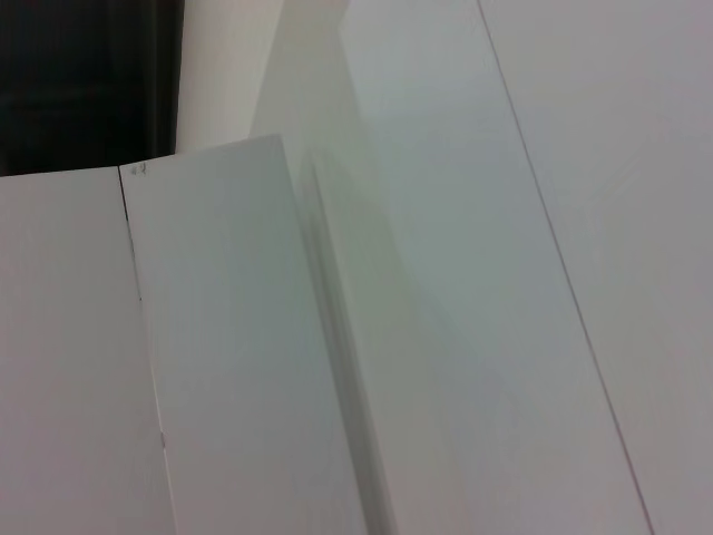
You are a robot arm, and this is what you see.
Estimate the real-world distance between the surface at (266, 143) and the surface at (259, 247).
0.26 metres.
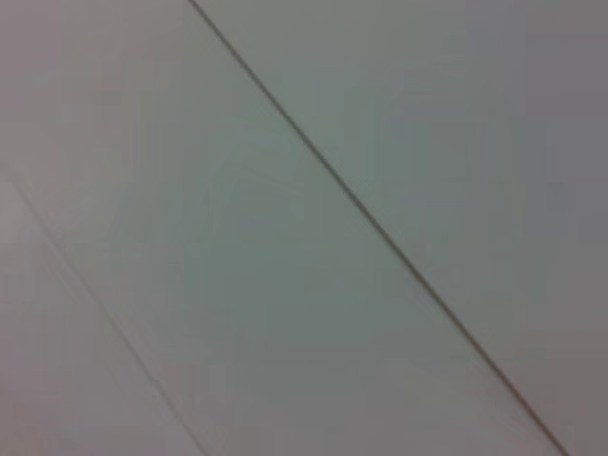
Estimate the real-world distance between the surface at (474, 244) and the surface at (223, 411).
0.32 metres.
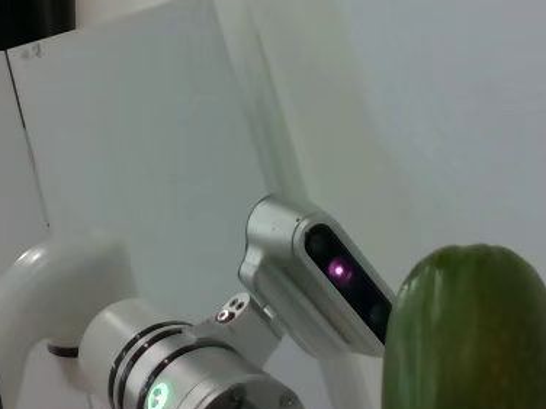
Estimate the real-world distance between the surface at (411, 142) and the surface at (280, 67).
0.40 metres.
